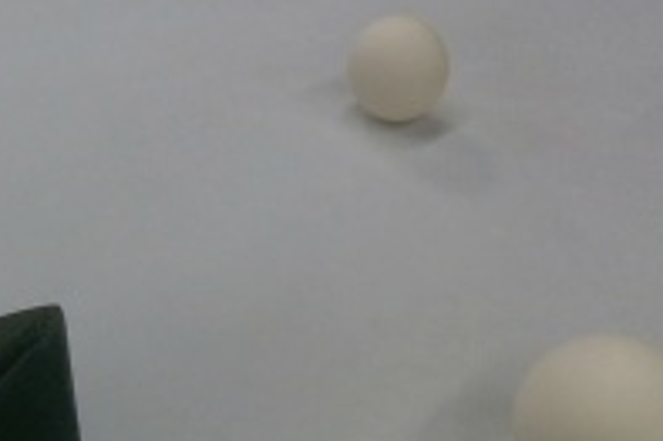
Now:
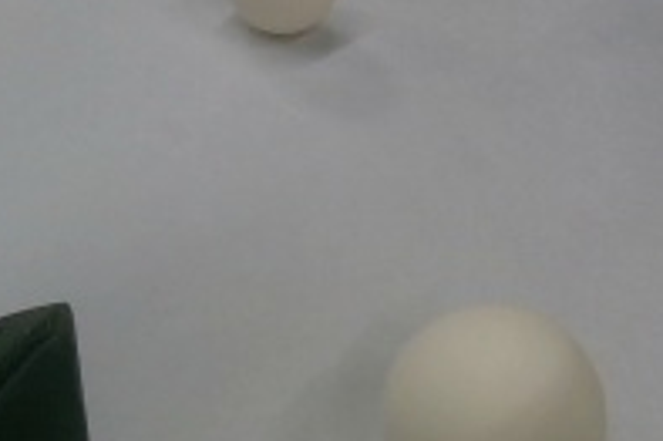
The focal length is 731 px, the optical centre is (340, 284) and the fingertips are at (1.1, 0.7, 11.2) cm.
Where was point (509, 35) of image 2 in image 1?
[596, 125]
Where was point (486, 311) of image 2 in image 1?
[602, 338]
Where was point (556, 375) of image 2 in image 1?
out of view
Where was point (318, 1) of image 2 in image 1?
[428, 94]
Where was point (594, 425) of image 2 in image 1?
out of view
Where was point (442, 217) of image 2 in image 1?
[544, 275]
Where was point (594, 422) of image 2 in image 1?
out of view
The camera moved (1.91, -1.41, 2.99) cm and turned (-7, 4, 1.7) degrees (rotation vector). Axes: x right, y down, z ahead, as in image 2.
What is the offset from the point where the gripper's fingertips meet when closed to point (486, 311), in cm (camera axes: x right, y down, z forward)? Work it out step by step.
Same point in image 1: (602, 338)
Lens distortion: small
With the camera's turn undone = (602, 338) rotated by (7, -4, -1.7) degrees = (546, 241)
Parallax in y = 241 − 311 = -70 px
Pixels from centre = 241 − 284 = -43 px
Depth = (focal length × move down − pixels from centre × move ahead) ÷ parallax = (731 × (-1.41) − (-43) × 2.99) ÷ (-70) = (-1030.71 − (-128.57)) ÷ (-70) = -902.14 ÷ (-70) = 12.9 cm
Right of the camera = (x − centre x) × depth ÷ focal length = (486 − 340) × 12.9 ÷ 731 = 2.6 cm
Down from the camera = (y − centre y) × depth ÷ focal length = (311 − 284) × 12.9 ÷ 731 = 0.5 cm
Offset = (right, down, depth) − fingertips = (2.6, 0.5, 12.9) − (1.1, 0.7, 11.2) = (1.5, -0.2, 1.7) cm
Between the fingers? no
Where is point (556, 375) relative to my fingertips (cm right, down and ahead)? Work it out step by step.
Same point in image 1: out of view, so can't triangulate
Depth by eye ≈ 12.1 cm
Right of the camera = (x − centre x) × depth ÷ focal length = (556 − 340) × 12.1 ÷ 731 = 3.6 cm
Down from the camera = (y − centre y) × depth ÷ focal length = (375 − 284) × 12.1 ÷ 731 = 1.5 cm
Offset = (right, down, depth) − fingertips = (3.6, 1.5, 12.1) − (1.1, 0.7, 11.2) = (2.5, 0.8, 0.9) cm
Between the fingers? maybe
